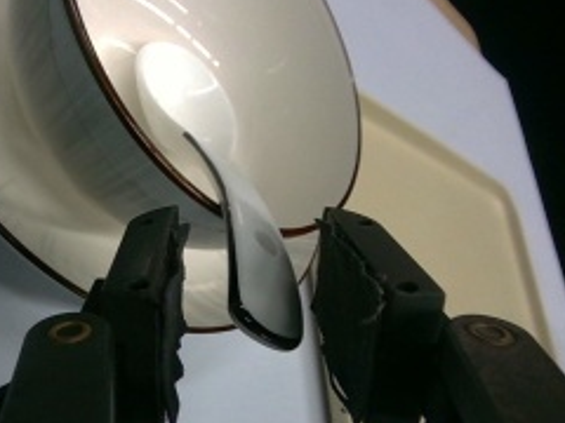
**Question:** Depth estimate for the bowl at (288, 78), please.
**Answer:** 18.7 cm

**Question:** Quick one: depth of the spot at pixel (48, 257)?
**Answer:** 11.9 cm

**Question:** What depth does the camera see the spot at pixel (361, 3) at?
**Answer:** 43.2 cm

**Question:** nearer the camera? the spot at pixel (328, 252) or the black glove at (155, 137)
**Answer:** no black glove in this image

